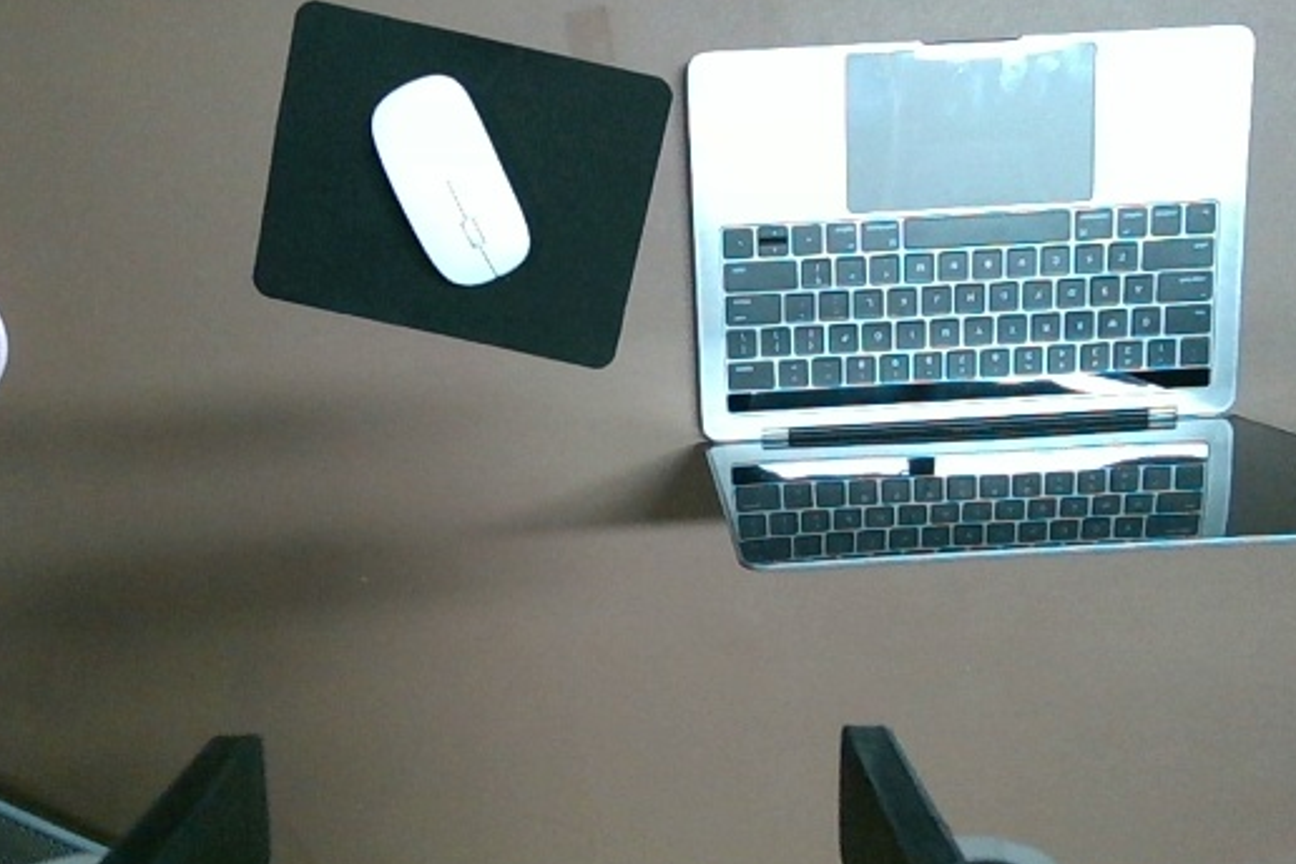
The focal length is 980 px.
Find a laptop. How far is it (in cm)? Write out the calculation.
Location: (973, 247)
Endpoints: (700, 310), (1240, 284)
Apparent span = √((1240 − 700)² + (310 − 284)²) = 541 px
Physical span ≈ 30.1 cm
Distance = focal length × physical span / apparent span = 980 × 30.1 / 541 = 54.5 cm
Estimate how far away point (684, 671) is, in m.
0.581
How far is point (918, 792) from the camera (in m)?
0.127
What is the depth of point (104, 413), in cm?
55.4
